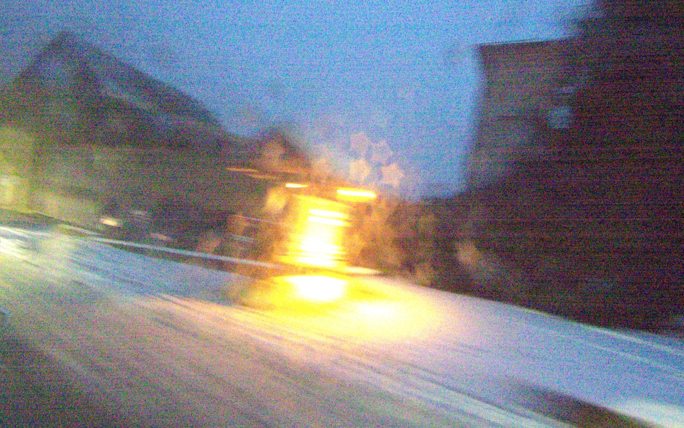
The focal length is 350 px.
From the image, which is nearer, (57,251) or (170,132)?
(57,251)

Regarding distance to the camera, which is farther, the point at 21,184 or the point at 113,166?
the point at 21,184

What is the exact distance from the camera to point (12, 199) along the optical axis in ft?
62.5

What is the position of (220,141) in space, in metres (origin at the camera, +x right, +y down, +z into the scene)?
(-4.77, -3.07, 13.61)

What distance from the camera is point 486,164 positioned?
1529 cm

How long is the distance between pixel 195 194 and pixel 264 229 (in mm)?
6218

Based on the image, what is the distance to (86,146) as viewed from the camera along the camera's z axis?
709 inches

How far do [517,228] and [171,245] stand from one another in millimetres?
9992

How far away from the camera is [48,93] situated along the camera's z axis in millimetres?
18366

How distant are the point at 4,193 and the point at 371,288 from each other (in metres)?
23.4

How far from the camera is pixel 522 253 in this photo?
812 centimetres

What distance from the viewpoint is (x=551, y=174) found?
9.53 m

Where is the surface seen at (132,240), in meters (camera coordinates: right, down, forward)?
(-6.89, 0.53, 11.47)

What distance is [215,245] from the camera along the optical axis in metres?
9.87

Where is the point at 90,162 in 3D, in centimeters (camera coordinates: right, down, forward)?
(-1264, -292, 1758)

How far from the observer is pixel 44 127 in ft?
60.4

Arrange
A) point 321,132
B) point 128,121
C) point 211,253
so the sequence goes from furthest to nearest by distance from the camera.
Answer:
point 128,121
point 211,253
point 321,132

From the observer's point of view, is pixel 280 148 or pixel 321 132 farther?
pixel 280 148

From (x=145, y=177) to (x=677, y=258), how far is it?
17710mm

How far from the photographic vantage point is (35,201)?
19.2m

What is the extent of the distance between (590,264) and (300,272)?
575 cm

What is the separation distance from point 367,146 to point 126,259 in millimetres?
5877

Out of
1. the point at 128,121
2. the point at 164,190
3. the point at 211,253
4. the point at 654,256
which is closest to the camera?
the point at 654,256
